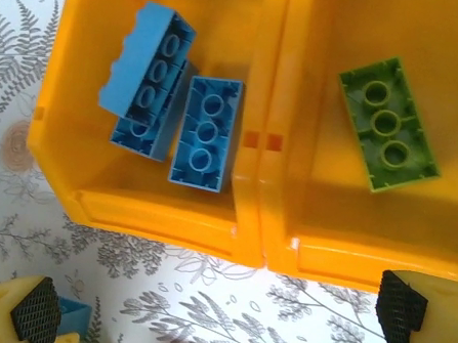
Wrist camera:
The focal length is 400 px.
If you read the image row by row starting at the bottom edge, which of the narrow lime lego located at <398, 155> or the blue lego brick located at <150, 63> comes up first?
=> the narrow lime lego
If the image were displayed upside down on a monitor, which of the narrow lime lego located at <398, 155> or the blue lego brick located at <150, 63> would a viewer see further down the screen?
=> the blue lego brick
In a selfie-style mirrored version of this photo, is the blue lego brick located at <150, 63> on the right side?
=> yes
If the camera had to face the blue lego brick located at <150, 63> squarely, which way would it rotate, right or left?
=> left
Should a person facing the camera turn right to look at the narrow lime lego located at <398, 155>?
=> no
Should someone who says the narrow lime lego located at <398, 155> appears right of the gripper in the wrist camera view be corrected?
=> no
